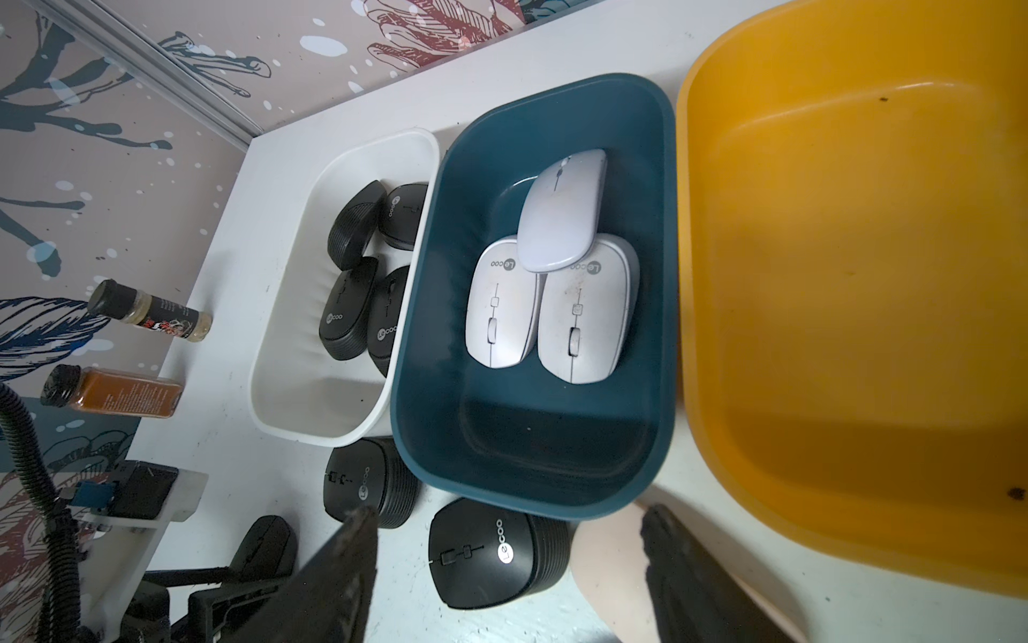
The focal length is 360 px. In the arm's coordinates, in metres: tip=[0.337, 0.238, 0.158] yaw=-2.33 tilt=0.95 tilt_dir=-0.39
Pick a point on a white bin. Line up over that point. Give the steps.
White bin: at (311, 389)
Going straight down, the gripper lands at: (593, 507)
Error right in the picture ~ -0.278 m
Error up in the picture ~ 0.084 m
Picture right, in the arm's axes = (cos(yaw), sin(yaw)) = (cos(-2.33), sin(-2.33)) = (-0.688, -0.725)
Picture up, in the arm's axes = (-sin(yaw), cos(yaw)) = (0.725, -0.688)
Move = error right * picture right + error up * picture up = -0.278 * (-0.688, -0.725) + 0.084 * (0.725, -0.688) = (0.252, 0.144) m
Target = tip + move = (0.337, 0.238) + (0.252, 0.144) = (0.589, 0.382) m
Distance to move = sqrt(0.252**2 + 0.144**2) = 0.290 m
Lined up already (within 0.02 m)? 0.290 >= 0.02, so no
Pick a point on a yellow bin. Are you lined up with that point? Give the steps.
Yellow bin: at (835, 278)
Going straight down, the gripper lands at: (593, 507)
Error right in the picture ~ 0.128 m
Error up in the picture ~ 0.108 m
Picture right, in the arm's axes = (cos(yaw), sin(yaw)) = (cos(-2.33), sin(-2.33)) = (-0.688, -0.725)
Picture up, in the arm's axes = (-sin(yaw), cos(yaw)) = (0.725, -0.688)
Move = error right * picture right + error up * picture up = 0.128 * (-0.688, -0.725) + 0.108 * (0.725, -0.688) = (-0.010, -0.167) m
Target = tip + move = (0.337, 0.238) + (-0.010, -0.167) = (0.327, 0.071) m
Distance to move = sqrt((-0.010)**2 + (-0.167)**2) = 0.167 m
Lined up (within 0.02 m)? 0.167 >= 0.02, so no
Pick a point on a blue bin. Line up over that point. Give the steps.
Blue bin: at (434, 334)
Going straight down, the gripper lands at: (593, 507)
Error right in the picture ~ -0.113 m
Error up in the picture ~ 0.100 m
Picture right, in the arm's axes = (cos(yaw), sin(yaw)) = (cos(-2.33), sin(-2.33)) = (-0.688, -0.725)
Picture up, in the arm's axes = (-sin(yaw), cos(yaw)) = (0.725, -0.688)
Move = error right * picture right + error up * picture up = -0.113 * (-0.688, -0.725) + 0.100 * (0.725, -0.688) = (0.150, 0.013) m
Target = tip + move = (0.337, 0.238) + (0.150, 0.013) = (0.487, 0.251) m
Distance to move = sqrt(0.150**2 + 0.013**2) = 0.151 m
Lined up already (within 0.02 m)? 0.151 >= 0.02, so no
